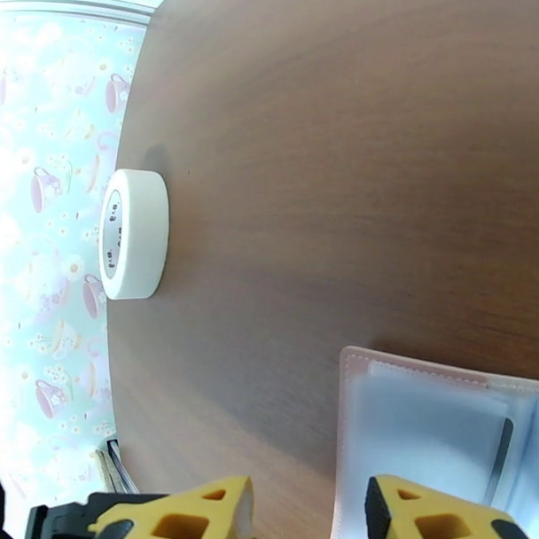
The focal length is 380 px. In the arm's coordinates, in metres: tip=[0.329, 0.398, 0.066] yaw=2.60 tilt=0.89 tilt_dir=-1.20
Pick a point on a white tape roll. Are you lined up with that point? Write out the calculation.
White tape roll: at (136, 234)
Spot straight below the gripper: (423, 432)
Gap right in the image ≈ -0.218 m
Gap up in the image ≈ 0.097 m
Image right, in the arm's axes = (cos(yaw), sin(yaw)) = (cos(2.60), sin(2.60)) = (-0.857, 0.516)
Image up, in the arm's axes = (-sin(yaw), cos(yaw)) = (-0.516, -0.857)
Move = gap right · image right + gap up · image up = -0.218 · (-0.857, 0.516) + 0.097 · (-0.516, -0.857) = (0.137, -0.196) m
Goal = tip + move = (0.329, 0.398) + (0.137, -0.196) = (0.466, 0.202) m
Length of the move = √(0.137² + (-0.196)²) = 0.239 m
Lined up (within 0.02 m)? 0.239 ≥ 0.02, so no
